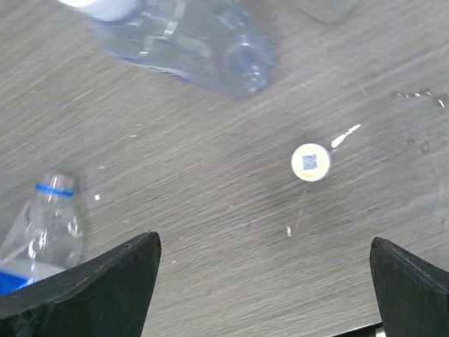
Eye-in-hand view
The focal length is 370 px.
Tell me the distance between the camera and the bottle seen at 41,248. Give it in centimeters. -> 36.9 cm.
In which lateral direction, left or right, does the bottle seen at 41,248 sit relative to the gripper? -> Left.
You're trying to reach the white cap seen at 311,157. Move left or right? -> Right.
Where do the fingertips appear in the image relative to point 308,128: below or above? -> Below.
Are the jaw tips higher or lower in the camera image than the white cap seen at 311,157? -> Lower.
